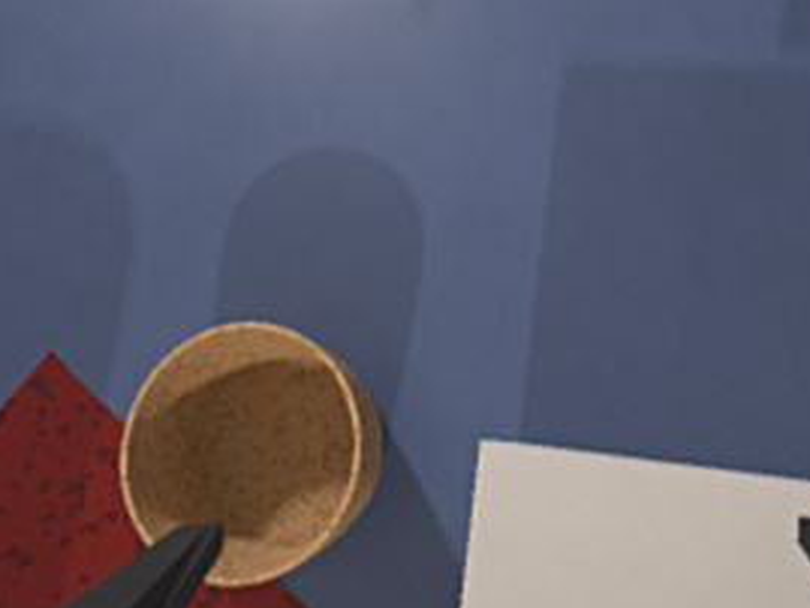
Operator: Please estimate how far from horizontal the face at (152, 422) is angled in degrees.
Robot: 85
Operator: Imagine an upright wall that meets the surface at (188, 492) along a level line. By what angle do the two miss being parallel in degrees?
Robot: 9
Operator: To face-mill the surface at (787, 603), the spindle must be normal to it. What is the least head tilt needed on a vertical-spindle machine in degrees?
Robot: 0
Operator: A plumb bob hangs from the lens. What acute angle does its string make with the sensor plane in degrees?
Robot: 73
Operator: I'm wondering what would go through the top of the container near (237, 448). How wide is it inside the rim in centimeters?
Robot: 5.5
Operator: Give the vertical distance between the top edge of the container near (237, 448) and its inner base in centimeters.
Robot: 3.0
